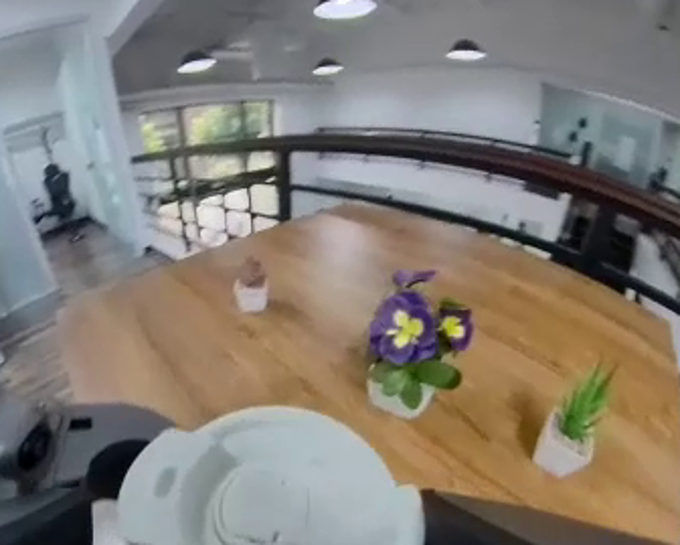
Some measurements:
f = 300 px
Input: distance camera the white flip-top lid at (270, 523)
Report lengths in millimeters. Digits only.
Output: 72
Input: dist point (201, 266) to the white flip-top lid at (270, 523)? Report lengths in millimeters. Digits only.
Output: 623
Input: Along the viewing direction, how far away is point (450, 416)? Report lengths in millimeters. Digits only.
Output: 326
